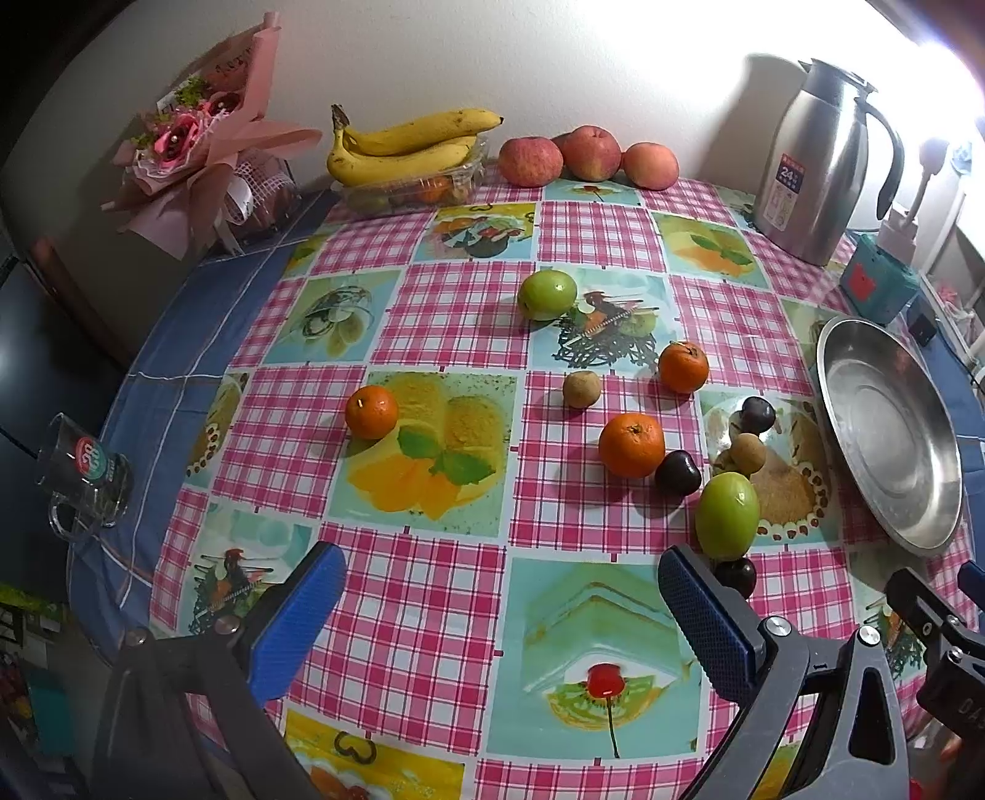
Operator: Work out the camera-relative left/right, up/down and forward/back move that takes the small tan fruit seen at <583, 387> to the spot where the green apple seen at <726, 517> is.
Robot: Right: 6.9 centimetres / down: 7.4 centimetres / back: 6.0 centimetres.
Operator: Is the small tan fruit seen at <583, 387> narrower than a width of 1 centimetre? Reply YES or NO.
Robot: NO.
